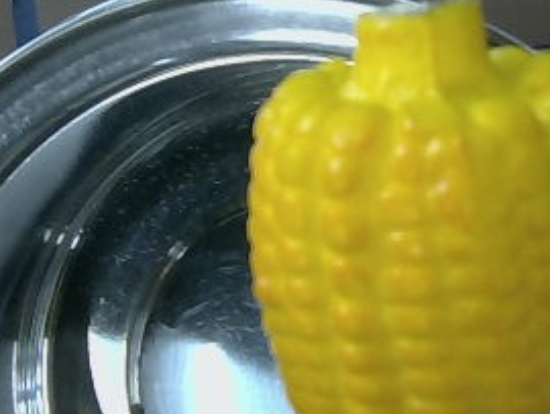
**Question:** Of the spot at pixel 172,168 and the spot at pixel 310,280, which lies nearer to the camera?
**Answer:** The spot at pixel 310,280

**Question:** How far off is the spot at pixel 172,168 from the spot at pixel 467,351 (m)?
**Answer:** 0.164 m

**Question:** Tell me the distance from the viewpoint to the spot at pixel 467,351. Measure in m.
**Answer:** 0.125 m

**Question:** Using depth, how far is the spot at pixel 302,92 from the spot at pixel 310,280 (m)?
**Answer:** 0.027 m

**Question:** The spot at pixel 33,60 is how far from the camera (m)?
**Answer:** 0.223 m

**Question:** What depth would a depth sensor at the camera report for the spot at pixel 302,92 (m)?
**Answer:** 0.135 m

